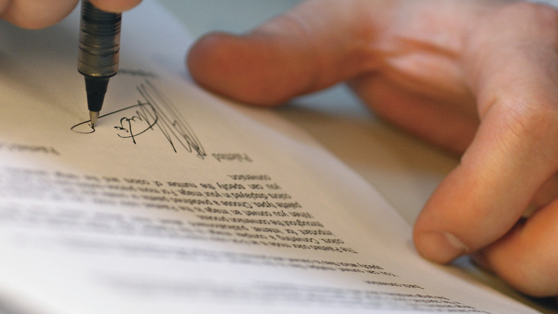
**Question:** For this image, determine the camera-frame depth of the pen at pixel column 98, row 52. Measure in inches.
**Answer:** ~9 inches

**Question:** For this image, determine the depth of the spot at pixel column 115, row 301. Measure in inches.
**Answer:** ~6 inches

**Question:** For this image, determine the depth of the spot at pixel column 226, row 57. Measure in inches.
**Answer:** ~12 inches

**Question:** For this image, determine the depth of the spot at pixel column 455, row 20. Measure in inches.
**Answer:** ~14 inches

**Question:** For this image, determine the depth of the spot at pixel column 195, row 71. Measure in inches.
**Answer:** ~12 inches

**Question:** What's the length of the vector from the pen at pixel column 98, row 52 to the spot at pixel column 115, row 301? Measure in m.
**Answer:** ~0.10 metres

